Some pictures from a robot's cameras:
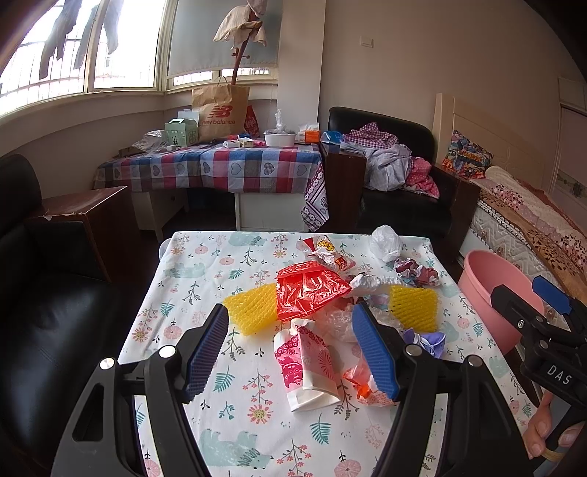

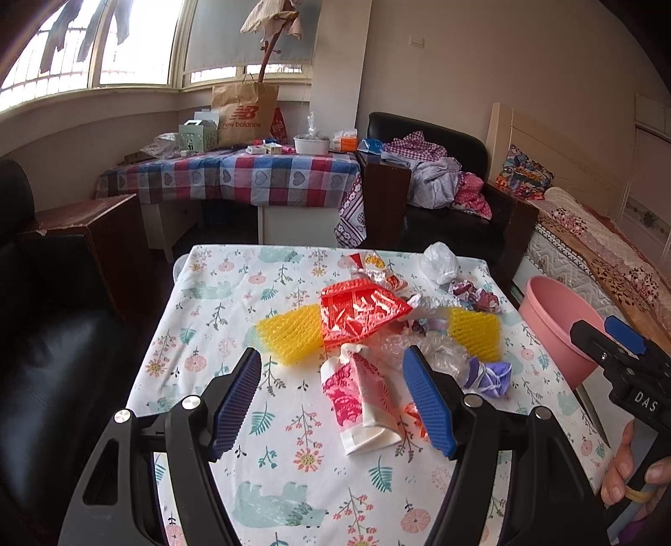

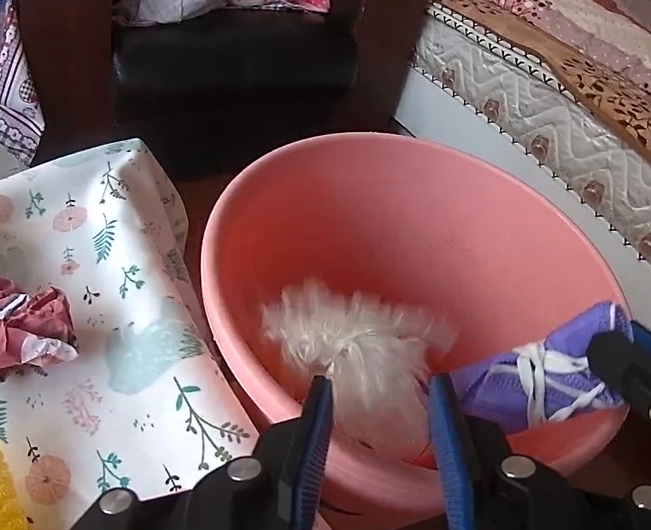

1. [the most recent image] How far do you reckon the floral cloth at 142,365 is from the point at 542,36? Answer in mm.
1052 mm.
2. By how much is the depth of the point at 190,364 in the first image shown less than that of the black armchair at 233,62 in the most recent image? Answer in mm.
741 mm.
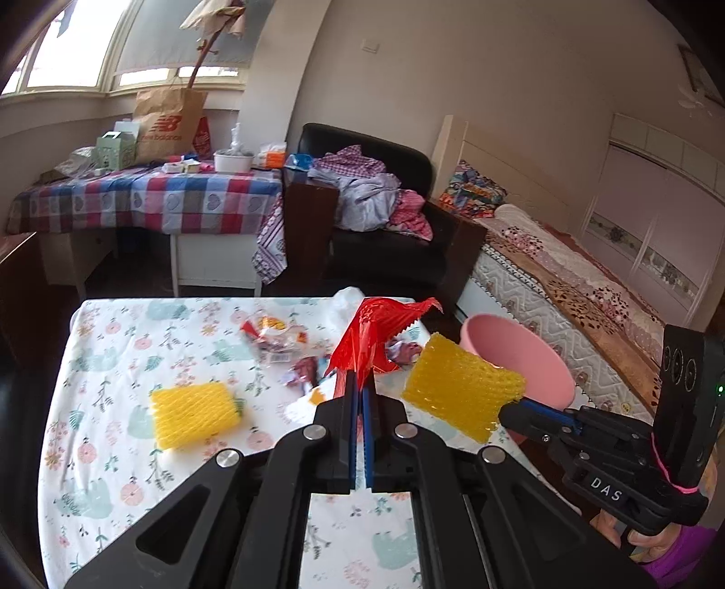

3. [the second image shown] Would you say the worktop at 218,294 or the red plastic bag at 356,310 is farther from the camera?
The worktop.
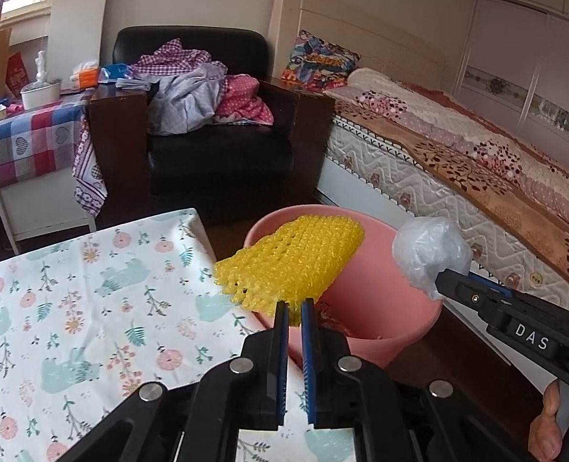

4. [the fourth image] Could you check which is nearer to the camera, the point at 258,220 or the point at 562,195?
The point at 258,220.
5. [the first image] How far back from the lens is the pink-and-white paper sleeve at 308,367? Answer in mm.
178 mm.
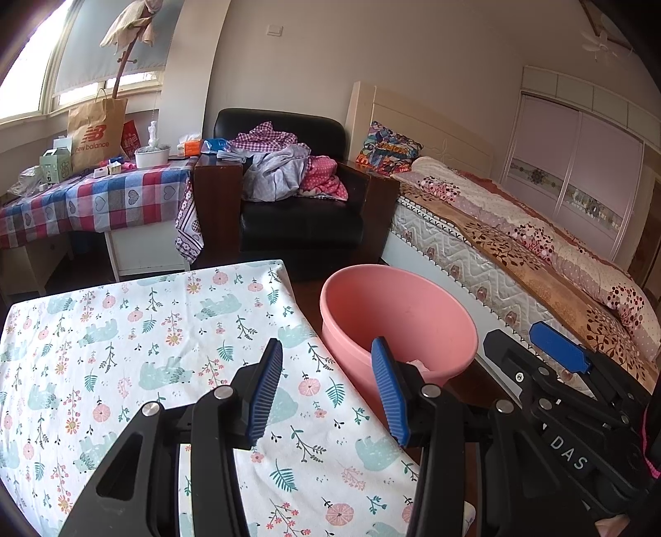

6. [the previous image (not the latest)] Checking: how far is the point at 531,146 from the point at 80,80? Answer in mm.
2591 mm.
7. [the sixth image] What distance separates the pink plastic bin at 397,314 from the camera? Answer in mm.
442 mm.
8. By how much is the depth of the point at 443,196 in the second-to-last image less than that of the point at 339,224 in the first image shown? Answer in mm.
227 mm.
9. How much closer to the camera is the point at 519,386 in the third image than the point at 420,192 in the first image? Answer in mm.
962 mm.
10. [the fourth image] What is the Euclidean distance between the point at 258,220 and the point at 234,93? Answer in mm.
943 mm.
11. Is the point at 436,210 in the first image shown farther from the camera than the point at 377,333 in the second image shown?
Yep.
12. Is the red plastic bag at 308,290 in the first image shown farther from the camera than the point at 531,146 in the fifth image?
Nope.
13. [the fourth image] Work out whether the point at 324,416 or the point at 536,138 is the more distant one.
The point at 536,138.
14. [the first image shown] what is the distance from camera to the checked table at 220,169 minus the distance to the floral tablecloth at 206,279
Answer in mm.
646 mm.
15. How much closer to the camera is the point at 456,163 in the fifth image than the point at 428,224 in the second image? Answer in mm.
164 mm.
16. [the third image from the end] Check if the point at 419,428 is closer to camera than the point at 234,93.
Yep.
